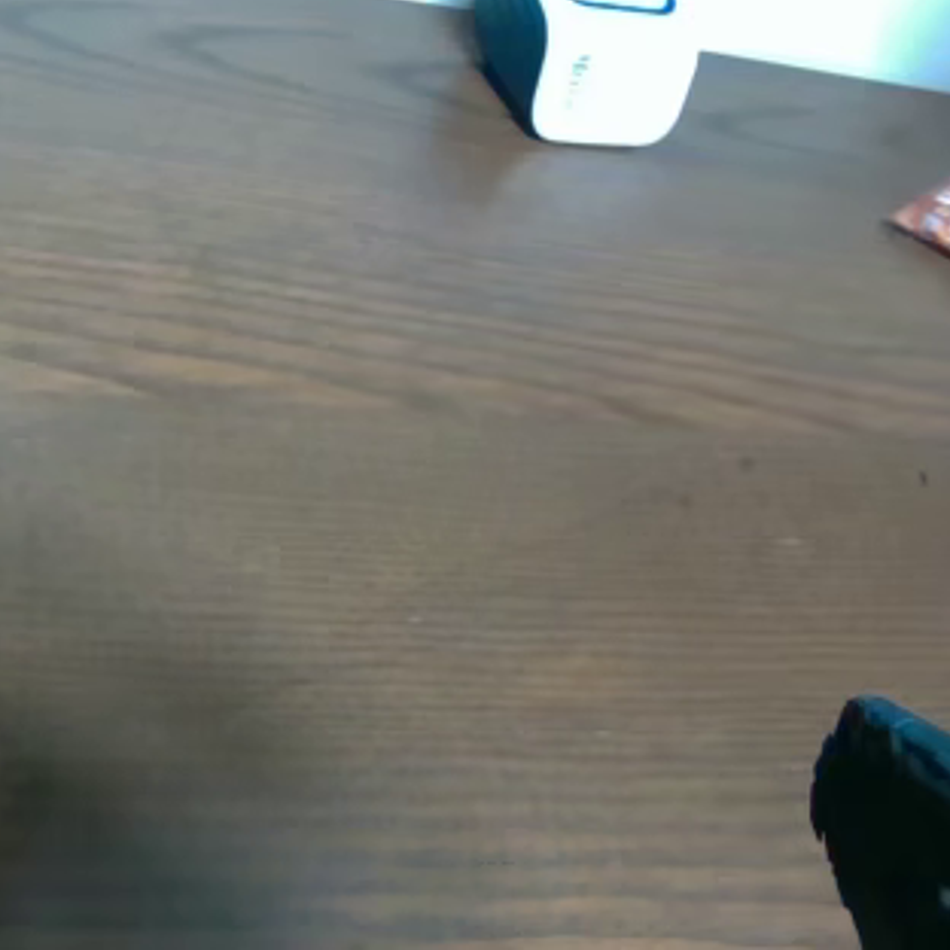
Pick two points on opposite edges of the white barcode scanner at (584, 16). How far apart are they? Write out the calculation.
Physical span ≈ 11.2 cm
Edges: (476, 16), (689, 16)
Span in pixels = 689 - 476 = 213 px
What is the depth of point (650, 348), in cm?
39.9
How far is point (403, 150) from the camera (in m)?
0.47
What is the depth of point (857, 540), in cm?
34.5
